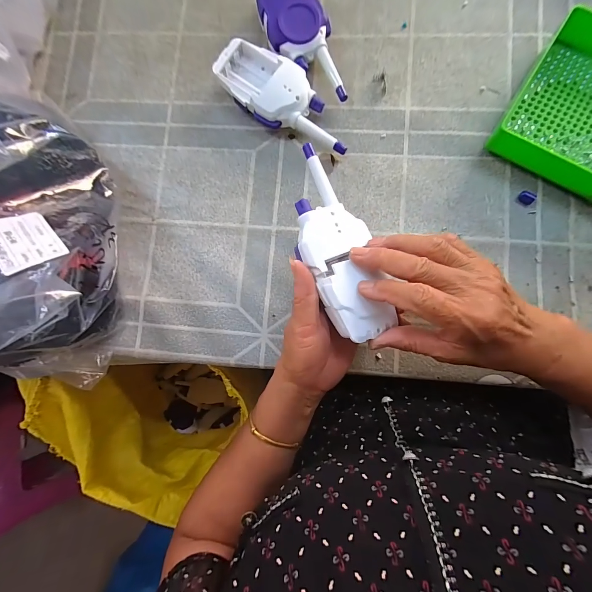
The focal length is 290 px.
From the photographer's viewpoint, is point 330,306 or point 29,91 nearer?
point 330,306

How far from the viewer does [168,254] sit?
320 millimetres

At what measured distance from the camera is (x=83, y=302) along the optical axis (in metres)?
0.255

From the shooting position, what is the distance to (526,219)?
0.296 m

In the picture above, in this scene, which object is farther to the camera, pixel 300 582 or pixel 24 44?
pixel 24 44

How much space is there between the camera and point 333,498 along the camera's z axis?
19.9cm

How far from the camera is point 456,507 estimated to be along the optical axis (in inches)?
7.20

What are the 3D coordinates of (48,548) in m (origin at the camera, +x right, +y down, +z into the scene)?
(-0.842, 0.859, 0.981)

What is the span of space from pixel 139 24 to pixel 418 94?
330mm

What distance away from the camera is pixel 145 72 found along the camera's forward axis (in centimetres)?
33.3

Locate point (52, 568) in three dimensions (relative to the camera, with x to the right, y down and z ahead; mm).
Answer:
(-833, 933, 989)

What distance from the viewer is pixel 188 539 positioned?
0.884 feet

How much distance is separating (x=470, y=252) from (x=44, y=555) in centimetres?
154.7

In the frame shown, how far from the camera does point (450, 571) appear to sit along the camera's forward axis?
0.162 meters

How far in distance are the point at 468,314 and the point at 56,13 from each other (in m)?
0.537

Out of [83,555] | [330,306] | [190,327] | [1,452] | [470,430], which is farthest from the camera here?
[83,555]

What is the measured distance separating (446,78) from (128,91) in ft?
1.170

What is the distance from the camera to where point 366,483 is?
204mm

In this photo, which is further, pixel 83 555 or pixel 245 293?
pixel 83 555

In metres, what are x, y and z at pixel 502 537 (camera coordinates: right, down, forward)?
(0.120, 0.140, 0.168)

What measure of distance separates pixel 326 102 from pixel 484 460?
36.8 centimetres

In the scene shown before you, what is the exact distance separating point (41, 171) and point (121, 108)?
5.52 inches

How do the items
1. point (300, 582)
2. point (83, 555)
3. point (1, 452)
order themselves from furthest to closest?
point (83, 555)
point (1, 452)
point (300, 582)
